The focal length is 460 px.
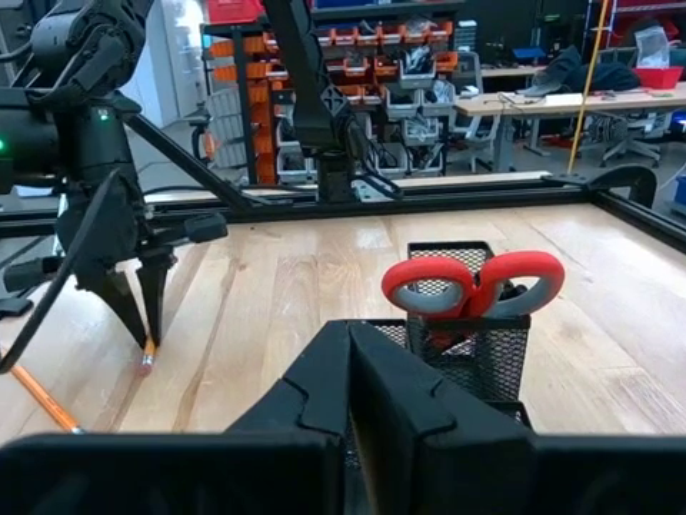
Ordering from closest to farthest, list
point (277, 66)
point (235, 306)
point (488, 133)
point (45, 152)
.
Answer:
point (45, 152)
point (235, 306)
point (277, 66)
point (488, 133)

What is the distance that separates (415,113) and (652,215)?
5.453ft

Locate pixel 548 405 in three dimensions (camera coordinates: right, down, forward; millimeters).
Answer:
(137, 100, 323)

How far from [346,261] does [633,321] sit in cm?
28.1

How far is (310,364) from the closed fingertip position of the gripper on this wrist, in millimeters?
31

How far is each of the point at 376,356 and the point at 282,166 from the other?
2.458m

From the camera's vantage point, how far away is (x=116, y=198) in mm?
322

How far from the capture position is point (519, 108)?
7.142ft

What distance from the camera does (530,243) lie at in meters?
0.574

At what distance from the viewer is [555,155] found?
12.290 ft

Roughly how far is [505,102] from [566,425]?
89.48 inches

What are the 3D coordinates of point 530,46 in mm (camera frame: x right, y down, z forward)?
(1577, -1784, 4042)

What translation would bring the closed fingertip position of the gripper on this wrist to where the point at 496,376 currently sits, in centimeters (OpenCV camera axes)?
(8.3, 4.6, 14.9)

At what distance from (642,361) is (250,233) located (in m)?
0.461

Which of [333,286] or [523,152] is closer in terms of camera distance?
[333,286]

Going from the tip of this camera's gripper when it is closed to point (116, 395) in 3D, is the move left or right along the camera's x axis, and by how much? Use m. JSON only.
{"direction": "left", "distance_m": 0.173}

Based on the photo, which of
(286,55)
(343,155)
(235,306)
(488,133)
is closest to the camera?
(235,306)

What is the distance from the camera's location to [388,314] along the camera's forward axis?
435 millimetres

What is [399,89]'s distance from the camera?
2.166 metres

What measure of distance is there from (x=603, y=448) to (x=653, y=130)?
4.688m

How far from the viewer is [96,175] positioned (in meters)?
0.329

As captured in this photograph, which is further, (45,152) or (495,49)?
(495,49)

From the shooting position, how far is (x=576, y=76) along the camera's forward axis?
7.965ft

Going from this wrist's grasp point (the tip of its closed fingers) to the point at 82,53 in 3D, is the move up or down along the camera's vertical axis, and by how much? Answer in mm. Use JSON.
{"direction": "up", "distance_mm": 169}

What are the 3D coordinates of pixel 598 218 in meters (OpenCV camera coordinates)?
(0.335, -0.052, 0.640)

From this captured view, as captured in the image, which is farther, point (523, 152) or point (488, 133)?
point (523, 152)

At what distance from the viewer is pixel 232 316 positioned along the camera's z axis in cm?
43.6
